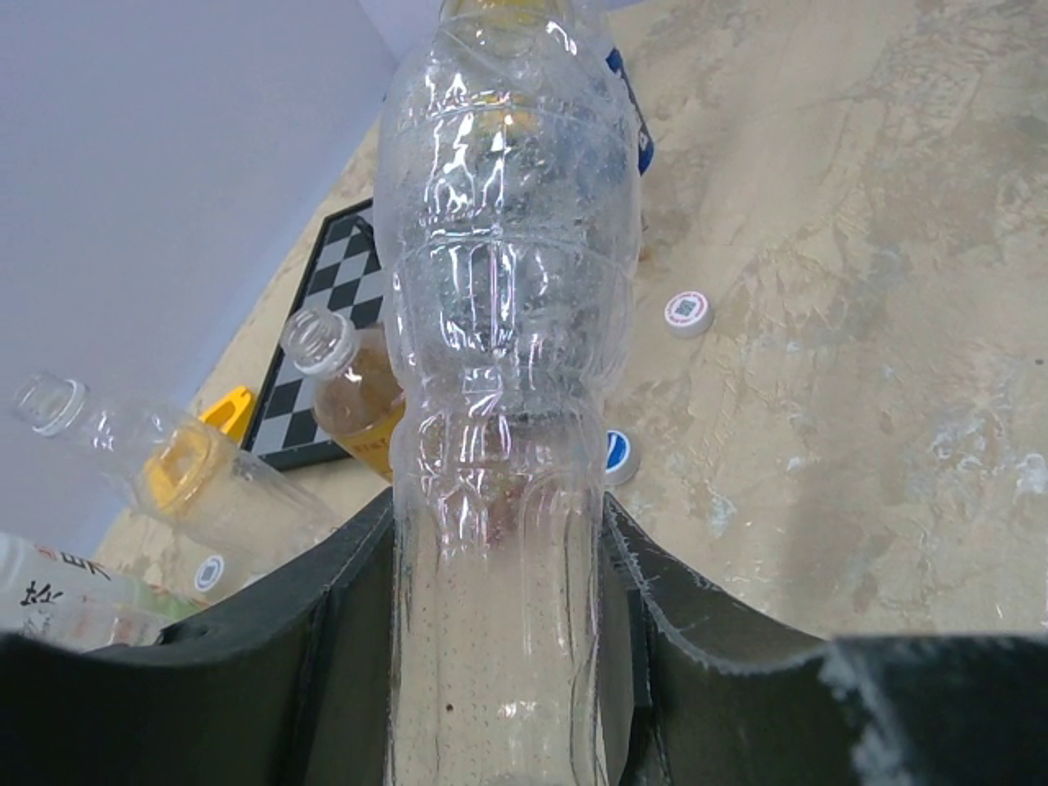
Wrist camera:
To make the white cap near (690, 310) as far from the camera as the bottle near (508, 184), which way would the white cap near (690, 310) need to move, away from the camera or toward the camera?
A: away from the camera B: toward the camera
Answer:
B
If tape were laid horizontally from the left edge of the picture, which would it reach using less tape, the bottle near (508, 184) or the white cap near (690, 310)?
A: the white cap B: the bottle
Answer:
B
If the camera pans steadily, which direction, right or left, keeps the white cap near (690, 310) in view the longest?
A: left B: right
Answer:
B
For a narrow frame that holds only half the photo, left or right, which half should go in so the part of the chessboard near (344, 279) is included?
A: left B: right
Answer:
A
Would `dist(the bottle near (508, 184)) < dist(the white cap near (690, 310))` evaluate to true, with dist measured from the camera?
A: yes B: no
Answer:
A
